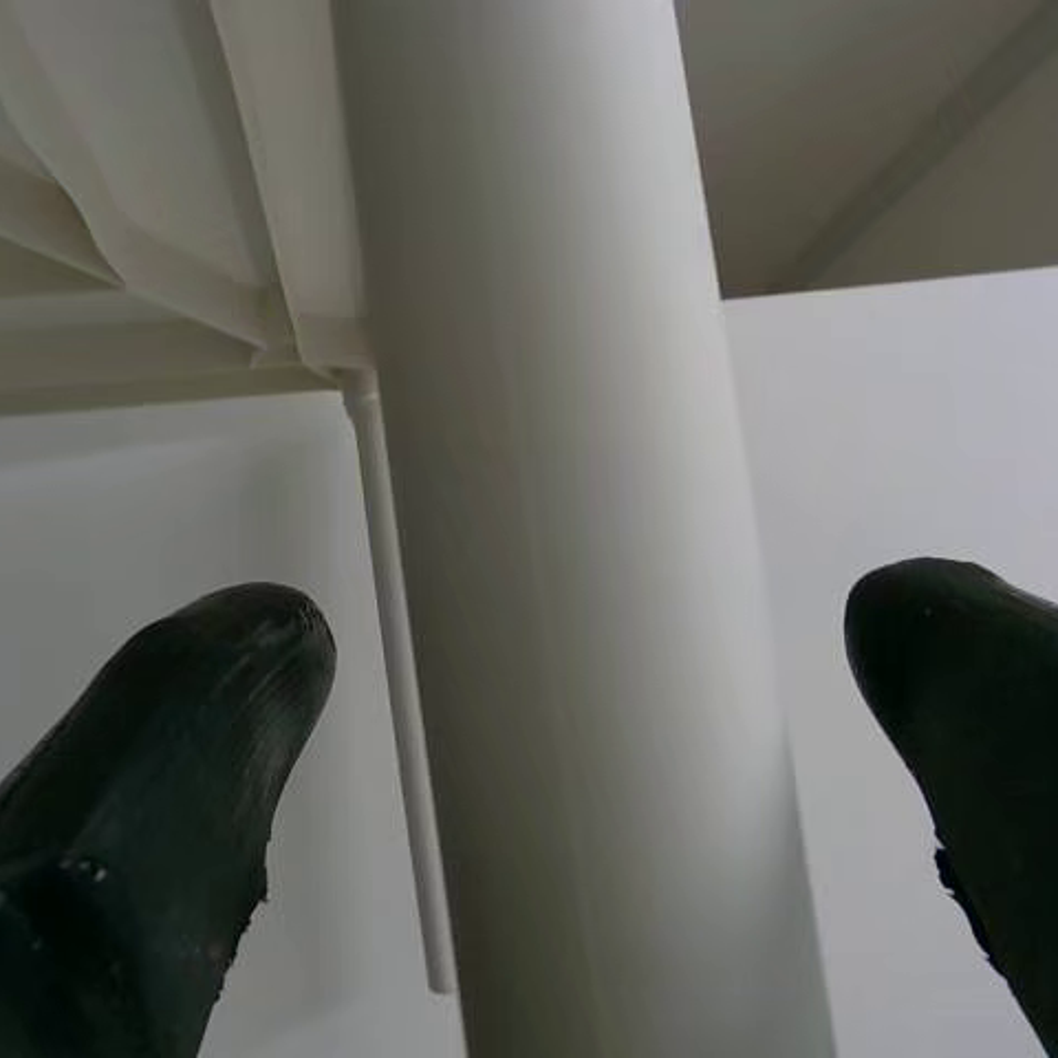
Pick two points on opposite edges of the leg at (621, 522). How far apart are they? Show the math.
True size ≈ 3.3 cm
Edge pixels: (404, 553), (749, 505)
Size in the image = √((749 - 404)² + (553 - 505)²) = 348 px
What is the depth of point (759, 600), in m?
0.085
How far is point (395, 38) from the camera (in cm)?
8.2
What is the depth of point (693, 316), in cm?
8.3
